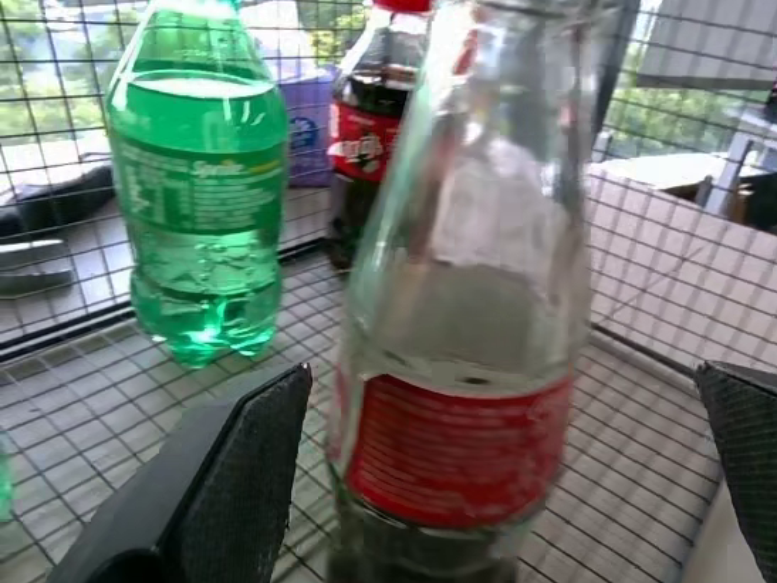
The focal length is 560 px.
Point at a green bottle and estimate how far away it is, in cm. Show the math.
Position in the image: (196, 184)
Endpoints: (117, 192), (287, 166)
Size in pixels = √((287 − 117)² + (192 − 166)²) = 172 px
Physical size ≈ 6.2 cm
Distance from the camera = focal length × physical size ÷ size in pixels = 560 × 6.2 ÷ 172 = 20.2 cm
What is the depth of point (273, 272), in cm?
24.1
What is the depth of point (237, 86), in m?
0.192
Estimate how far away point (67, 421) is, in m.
0.208
